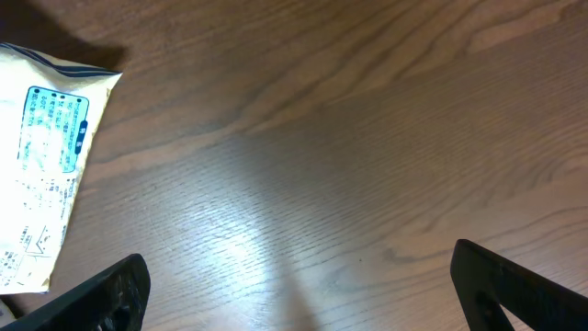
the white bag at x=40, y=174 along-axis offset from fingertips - 12 centimeters
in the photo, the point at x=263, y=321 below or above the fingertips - Below
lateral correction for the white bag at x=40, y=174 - Left
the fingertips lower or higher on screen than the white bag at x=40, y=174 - Lower
